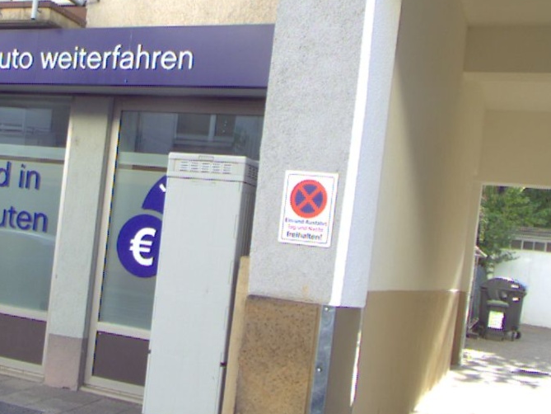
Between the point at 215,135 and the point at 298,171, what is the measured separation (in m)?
4.24

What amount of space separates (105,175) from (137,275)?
86 cm

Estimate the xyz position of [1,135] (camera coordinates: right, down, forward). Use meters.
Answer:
(-3.29, -0.85, 9.45)

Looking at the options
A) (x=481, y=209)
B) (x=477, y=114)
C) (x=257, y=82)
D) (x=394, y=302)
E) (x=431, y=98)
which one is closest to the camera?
(x=257, y=82)

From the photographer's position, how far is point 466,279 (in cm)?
1476

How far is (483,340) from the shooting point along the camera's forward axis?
2107 centimetres

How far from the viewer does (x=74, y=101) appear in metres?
6.94

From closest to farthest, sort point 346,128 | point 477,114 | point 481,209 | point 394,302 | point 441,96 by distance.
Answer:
point 346,128, point 394,302, point 441,96, point 477,114, point 481,209

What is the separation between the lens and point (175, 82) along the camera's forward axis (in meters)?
6.07

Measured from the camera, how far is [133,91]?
6.49m

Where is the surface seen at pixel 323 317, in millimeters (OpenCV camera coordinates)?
(246, 592, 4667)

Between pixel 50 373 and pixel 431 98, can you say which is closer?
pixel 50 373

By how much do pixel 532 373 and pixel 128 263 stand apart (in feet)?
33.8

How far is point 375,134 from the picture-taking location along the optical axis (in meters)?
4.88

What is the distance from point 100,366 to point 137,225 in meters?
1.19

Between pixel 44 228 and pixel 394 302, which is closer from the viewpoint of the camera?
pixel 394 302

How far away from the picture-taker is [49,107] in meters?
7.93

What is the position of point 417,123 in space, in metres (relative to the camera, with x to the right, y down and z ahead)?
(1.07, -0.62, 6.85)

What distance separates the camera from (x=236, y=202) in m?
4.94

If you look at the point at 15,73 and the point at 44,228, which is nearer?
the point at 15,73

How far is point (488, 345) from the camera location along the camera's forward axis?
19.7 m

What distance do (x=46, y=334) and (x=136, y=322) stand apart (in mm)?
853

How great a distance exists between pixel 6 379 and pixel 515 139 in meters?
10.3
